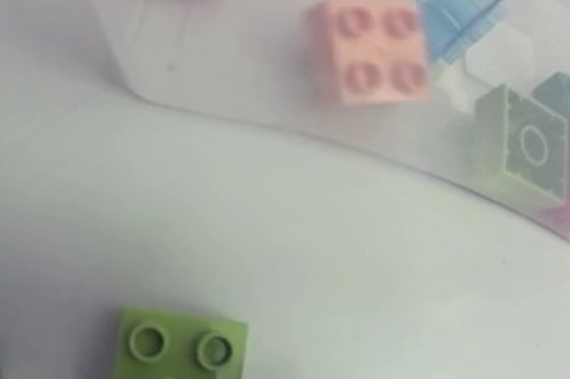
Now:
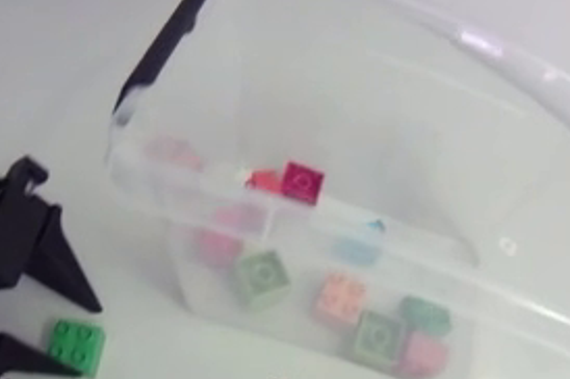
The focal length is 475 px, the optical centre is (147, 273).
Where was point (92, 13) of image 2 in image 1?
out of view
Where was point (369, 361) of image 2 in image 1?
[518, 198]
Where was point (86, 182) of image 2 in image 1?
out of view
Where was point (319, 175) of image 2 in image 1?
out of view
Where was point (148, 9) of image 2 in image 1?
out of view
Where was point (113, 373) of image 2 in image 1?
out of view
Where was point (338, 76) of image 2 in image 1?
out of view
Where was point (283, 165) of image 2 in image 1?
out of view
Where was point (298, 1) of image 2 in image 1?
out of view
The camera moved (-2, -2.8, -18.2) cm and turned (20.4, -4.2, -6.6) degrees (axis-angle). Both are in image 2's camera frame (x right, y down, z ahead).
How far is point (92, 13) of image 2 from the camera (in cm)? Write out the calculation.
In image 1: out of view, so can't triangulate
Estimated depth ≈ 51.3 cm
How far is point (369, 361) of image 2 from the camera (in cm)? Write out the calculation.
In image 1: (518, 198)
Lens distortion: too large to triangulate
Estimated depth ≈ 28.9 cm
